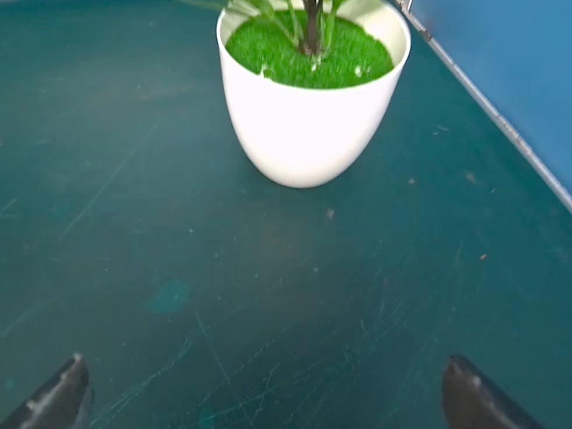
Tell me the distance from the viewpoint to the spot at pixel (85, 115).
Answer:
Around 0.280 m
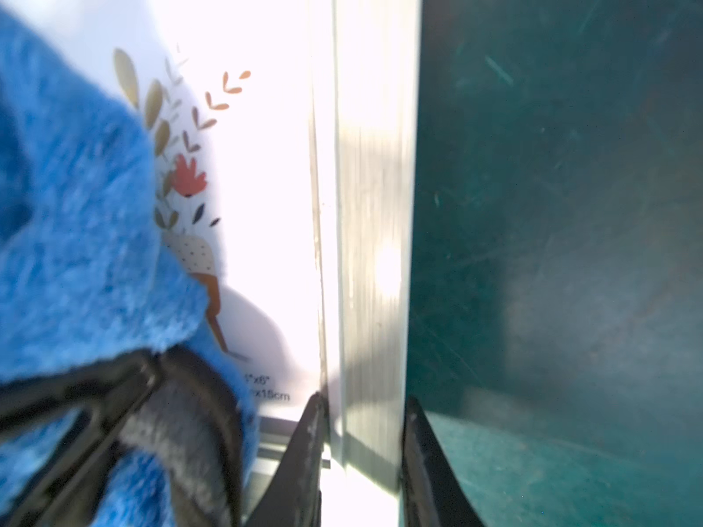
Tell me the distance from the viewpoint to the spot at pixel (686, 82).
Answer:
Around 0.068 m
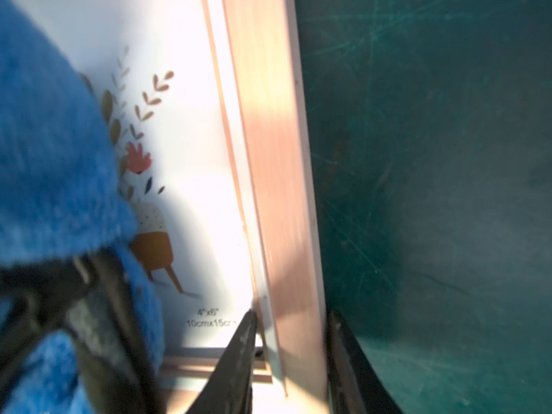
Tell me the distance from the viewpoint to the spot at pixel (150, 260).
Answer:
Around 0.104 m
